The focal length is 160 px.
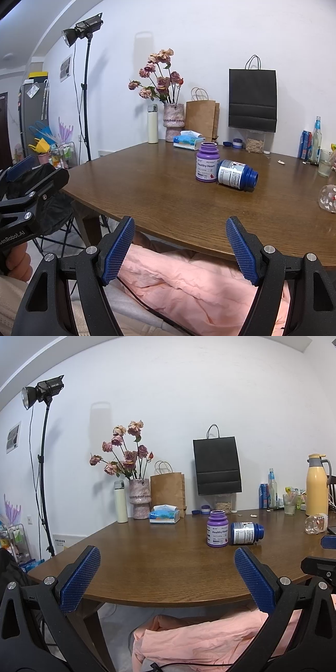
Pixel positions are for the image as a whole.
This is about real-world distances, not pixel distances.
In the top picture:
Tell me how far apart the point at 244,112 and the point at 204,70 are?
15.20 inches

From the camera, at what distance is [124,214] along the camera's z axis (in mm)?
290

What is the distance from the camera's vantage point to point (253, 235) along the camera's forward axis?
8.1 cm

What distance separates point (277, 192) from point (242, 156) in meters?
0.35

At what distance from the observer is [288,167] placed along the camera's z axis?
1.753ft

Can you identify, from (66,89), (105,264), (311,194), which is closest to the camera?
(105,264)

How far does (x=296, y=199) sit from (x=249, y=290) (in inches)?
10.69

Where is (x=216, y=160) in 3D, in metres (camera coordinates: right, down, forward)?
(0.126, -0.020, 0.399)

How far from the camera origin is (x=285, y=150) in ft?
2.41

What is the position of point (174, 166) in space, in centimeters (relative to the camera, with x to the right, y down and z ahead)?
(2.1, -0.7, 55.3)

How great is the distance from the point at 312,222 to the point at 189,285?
275 millimetres

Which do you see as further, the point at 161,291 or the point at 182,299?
the point at 161,291

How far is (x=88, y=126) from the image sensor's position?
59.87 inches

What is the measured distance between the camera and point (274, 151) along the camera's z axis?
77.6 cm

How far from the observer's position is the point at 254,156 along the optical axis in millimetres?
670

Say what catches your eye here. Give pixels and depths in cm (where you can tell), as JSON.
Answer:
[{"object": "brown table", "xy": [173, 206], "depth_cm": 31.2}, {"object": "blue bottle", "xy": [237, 175], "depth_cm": 34.7}, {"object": "purple bottle", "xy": [206, 163], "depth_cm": 39.9}, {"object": "clear cup", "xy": [335, 199]}]

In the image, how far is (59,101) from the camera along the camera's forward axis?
176.5 centimetres
